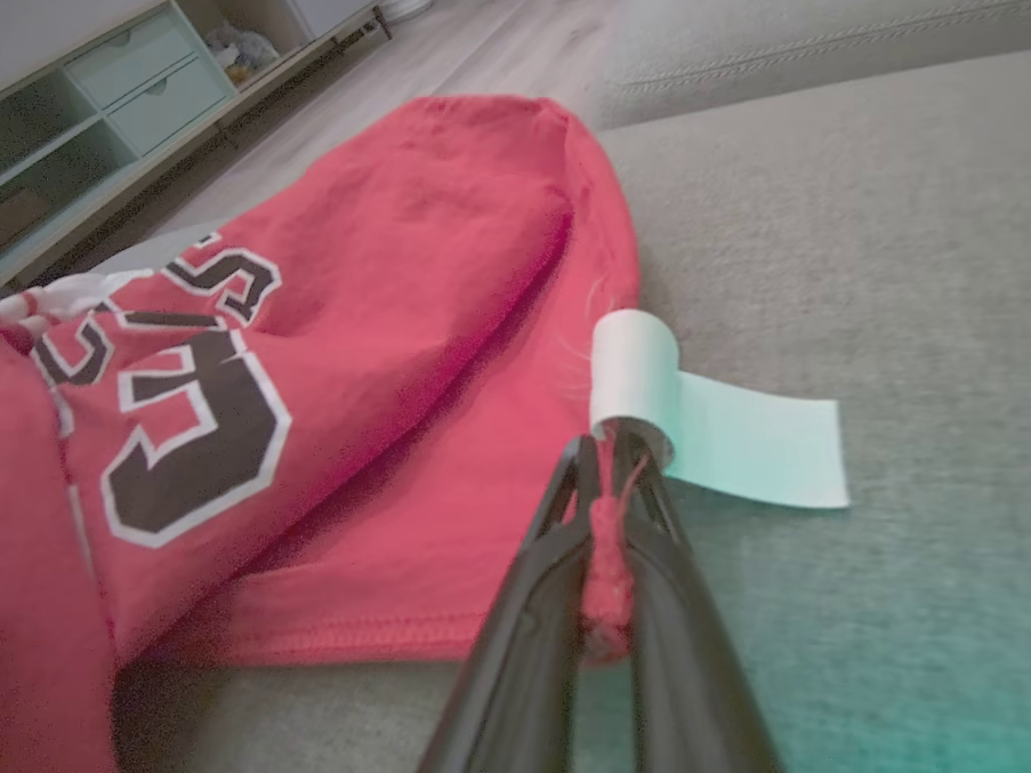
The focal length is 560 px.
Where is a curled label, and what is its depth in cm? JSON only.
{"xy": [713, 419], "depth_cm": 11.7}
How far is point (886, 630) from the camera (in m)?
0.088
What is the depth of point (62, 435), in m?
0.126
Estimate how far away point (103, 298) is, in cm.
19.0
